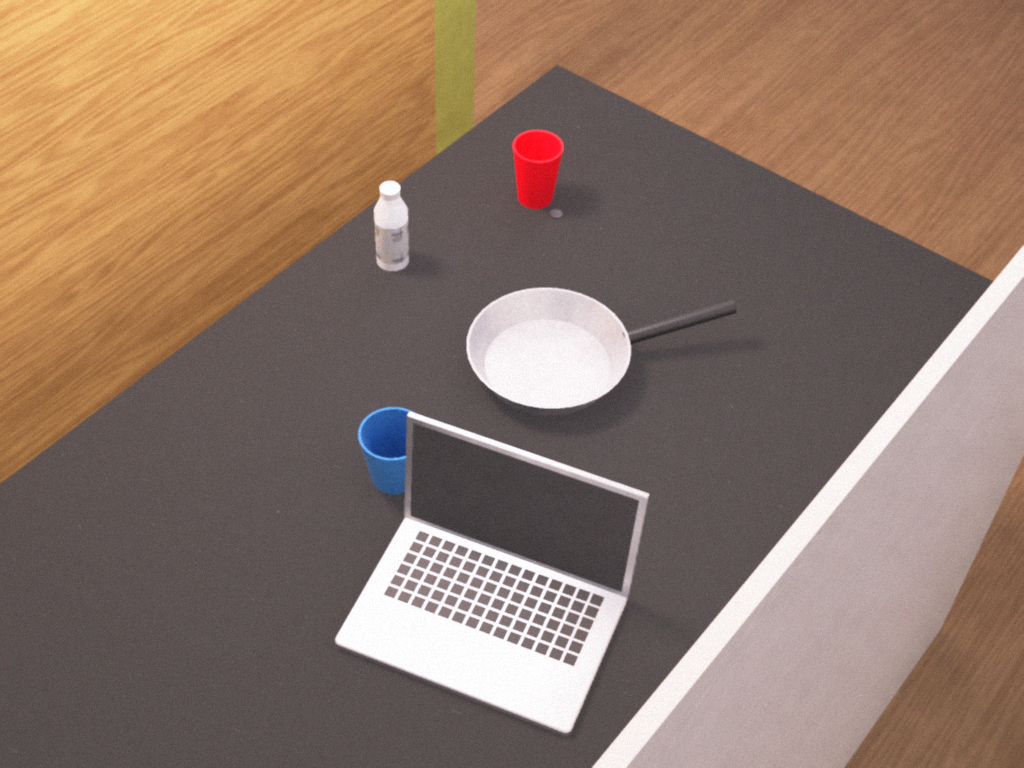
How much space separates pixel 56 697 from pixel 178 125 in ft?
3.299

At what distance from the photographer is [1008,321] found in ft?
5.143

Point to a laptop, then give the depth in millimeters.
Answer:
(499,576), 1871 millimeters

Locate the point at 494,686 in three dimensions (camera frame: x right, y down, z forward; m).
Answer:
(-0.021, 0.371, 1.765)

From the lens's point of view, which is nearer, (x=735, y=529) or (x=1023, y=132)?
(x=735, y=529)

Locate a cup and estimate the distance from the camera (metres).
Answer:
[536,167], 2.287 metres

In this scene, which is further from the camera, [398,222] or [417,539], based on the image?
[398,222]

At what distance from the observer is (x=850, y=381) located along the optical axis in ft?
7.004

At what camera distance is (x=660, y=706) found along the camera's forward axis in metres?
1.149

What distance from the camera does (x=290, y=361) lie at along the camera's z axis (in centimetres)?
212.6

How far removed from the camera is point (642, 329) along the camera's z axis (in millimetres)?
2124

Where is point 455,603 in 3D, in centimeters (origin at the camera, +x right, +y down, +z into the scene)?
(-7.2, 28.1, 184.1)

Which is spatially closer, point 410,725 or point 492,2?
point 410,725

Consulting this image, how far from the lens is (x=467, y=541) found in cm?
190.7

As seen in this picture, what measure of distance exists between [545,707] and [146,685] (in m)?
0.490

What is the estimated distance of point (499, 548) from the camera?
6.209 ft

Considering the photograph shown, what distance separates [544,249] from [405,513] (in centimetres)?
57.7

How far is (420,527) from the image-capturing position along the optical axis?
1.920m

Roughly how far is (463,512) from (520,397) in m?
0.271
